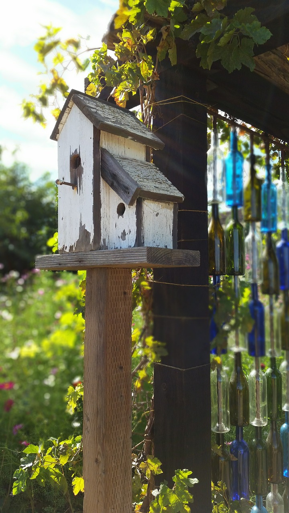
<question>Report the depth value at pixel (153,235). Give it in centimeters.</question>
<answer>The depth is 162 cm.</answer>
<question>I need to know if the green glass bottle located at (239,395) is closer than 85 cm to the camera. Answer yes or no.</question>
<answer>No</answer>
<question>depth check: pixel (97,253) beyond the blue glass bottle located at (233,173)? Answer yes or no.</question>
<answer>No</answer>
